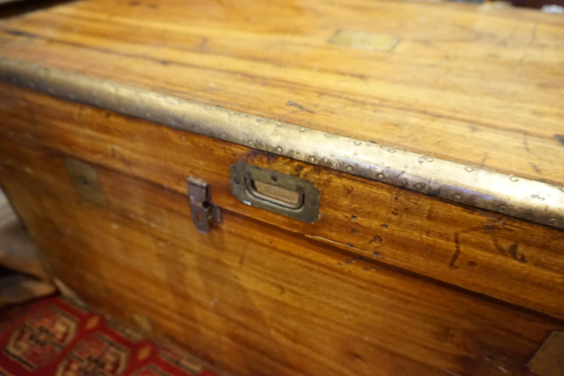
Q: Planning a pinch grasp on the metal hasp latch at (202, 205): how wide is it?
Options: 5 centimetres | 3 centimetres
A: 3 centimetres
Q: How long is it, the metal hasp latch at (202, 205)?
Options: 1 centimetre | 6 centimetres | 3 centimetres
A: 6 centimetres
